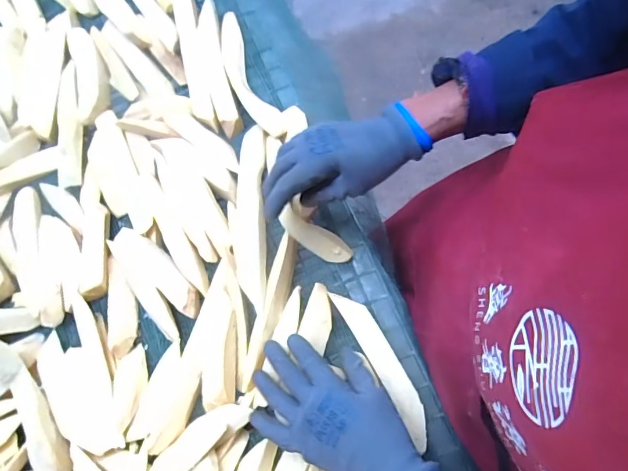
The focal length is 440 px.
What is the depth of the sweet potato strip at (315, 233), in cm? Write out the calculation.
Opposite edges: (280, 214), (349, 260)
Physical size ≈ 9.7 cm
Size in pixels = √((349 − 280)² + (260 − 214)²) = 83 px
Distance = focal length × physical size ÷ size in pixels = 440 × 9.7 ÷ 83 = 51.4 cm
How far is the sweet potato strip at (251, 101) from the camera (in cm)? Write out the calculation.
Opposite edges: (223, 17), (303, 130)
Physical size ≈ 18.7 cm
Size in pixels = √((303 − 223)² + (130 − 17)²) = 138 px
Distance = focal length × physical size ÷ size in pixels = 440 × 18.7 ÷ 138 = 59.6 cm
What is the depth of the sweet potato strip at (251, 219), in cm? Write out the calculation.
Opposite edges: (257, 125), (256, 312)
Physical size ≈ 22.7 cm
Size in pixels = √((257 − 256)² + (312 − 125)²) = 187 px
Distance = focal length × physical size ÷ size in pixels = 440 × 22.7 ÷ 187 = 53.4 cm
